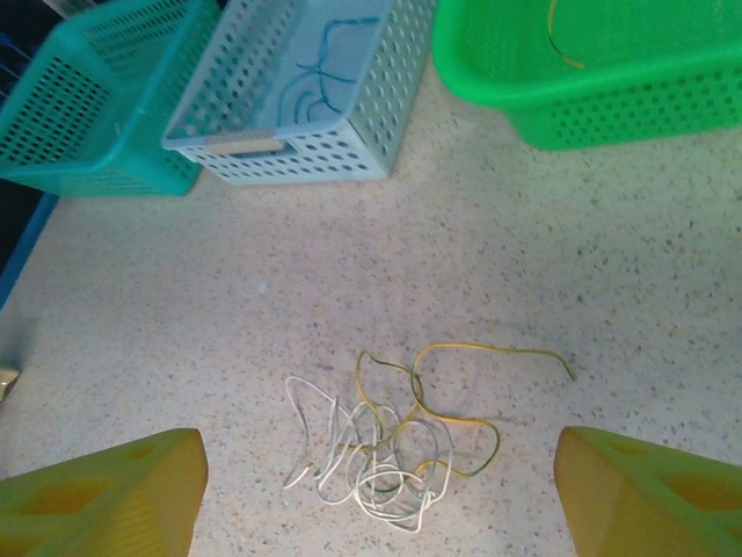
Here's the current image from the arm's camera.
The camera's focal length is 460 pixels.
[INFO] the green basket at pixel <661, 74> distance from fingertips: 214 millimetres
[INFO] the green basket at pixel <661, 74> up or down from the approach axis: up
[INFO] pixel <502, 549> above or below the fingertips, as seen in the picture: below
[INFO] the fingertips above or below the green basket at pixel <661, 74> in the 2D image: below
